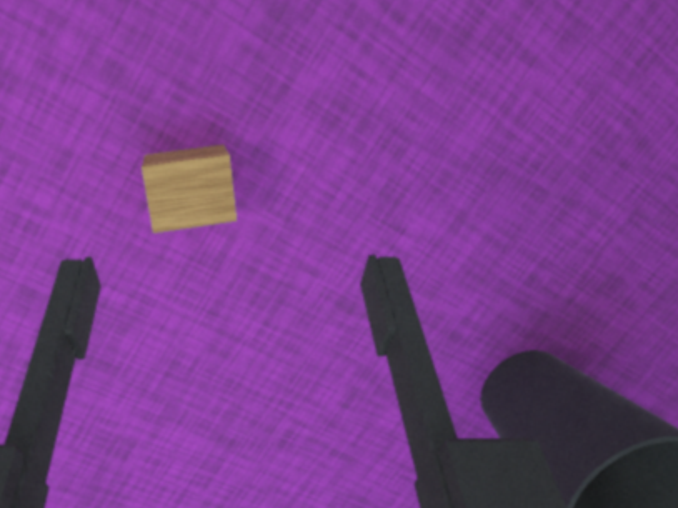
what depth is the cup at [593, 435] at It's 28.1 centimeters away.
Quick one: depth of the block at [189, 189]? That's 21.3 centimeters.
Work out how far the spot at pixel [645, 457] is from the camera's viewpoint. I'd say 32.9 centimeters.
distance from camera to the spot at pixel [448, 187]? 28.5 centimeters.
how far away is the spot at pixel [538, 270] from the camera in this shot It's 32.8 centimeters away.
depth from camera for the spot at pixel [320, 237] It's about 27.3 centimeters away.
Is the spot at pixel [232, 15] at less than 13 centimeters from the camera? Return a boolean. False
